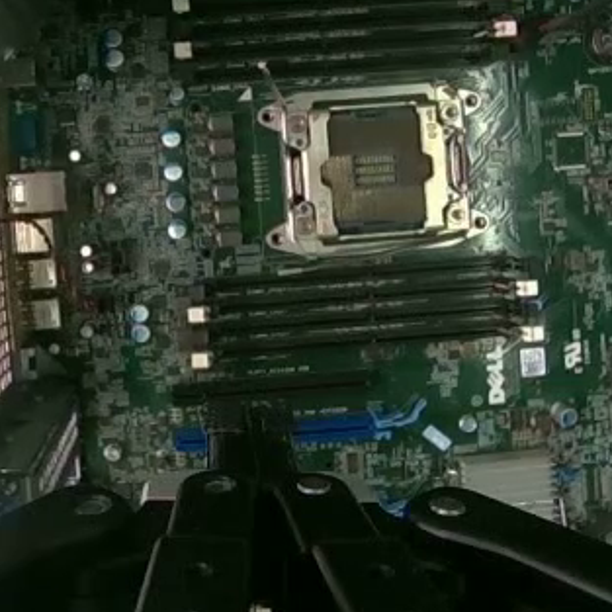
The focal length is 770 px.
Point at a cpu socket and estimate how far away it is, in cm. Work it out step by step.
Location: (374, 174)
Edge pixels: (284, 176), (465, 163)
Apparent size = sqrt((465 - 284)^2 + (176 - 163)^2) = 181 px
Physical size: about 8.4 cm
Depth = focal length * physical size / apparent size = 770 * 8.4 / 181 = 35.7 cm
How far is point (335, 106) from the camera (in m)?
0.354
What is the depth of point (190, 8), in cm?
35.0
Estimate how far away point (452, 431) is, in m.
0.359
